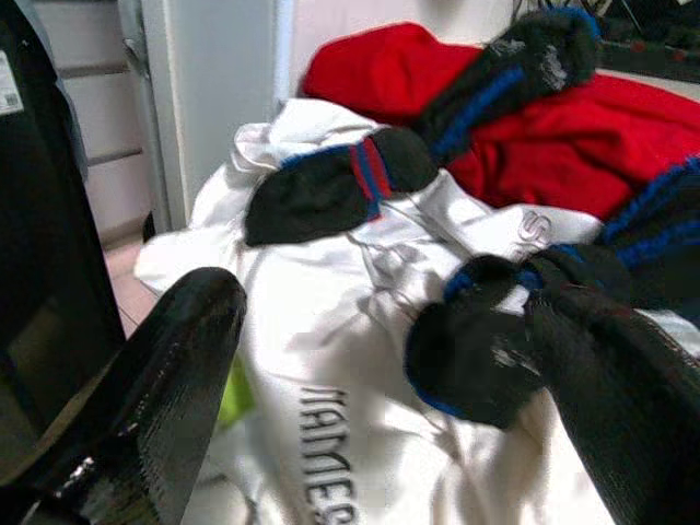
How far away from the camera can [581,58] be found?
228 millimetres

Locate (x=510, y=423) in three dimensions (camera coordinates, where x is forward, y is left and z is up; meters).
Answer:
(0.141, -0.051, -0.053)

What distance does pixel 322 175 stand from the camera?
234mm

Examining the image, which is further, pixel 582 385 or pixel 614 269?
pixel 614 269

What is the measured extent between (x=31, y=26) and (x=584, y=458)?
0.471 m

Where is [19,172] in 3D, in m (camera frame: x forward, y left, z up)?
(0.387, 0.289, 0.073)

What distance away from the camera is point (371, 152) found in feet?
0.797

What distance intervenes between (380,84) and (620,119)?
0.136 meters

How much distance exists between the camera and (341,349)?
0.185 m

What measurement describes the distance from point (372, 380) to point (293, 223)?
9.3cm

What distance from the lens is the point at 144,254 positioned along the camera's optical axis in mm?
220

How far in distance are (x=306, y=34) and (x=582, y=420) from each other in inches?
12.99

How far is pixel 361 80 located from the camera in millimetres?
287

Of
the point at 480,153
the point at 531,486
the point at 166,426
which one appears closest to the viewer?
the point at 166,426

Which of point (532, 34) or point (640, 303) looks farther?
point (532, 34)

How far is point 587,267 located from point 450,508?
95 millimetres

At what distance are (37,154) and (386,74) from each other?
0.323 meters

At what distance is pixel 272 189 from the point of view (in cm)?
22.9

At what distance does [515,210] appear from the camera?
0.734 feet

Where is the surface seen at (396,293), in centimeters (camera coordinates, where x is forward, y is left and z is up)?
(20.6, -2.2, -1.7)

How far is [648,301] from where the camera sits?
0.556 ft

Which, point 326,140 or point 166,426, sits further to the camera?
point 326,140

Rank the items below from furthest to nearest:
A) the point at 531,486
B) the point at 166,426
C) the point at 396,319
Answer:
the point at 396,319, the point at 531,486, the point at 166,426
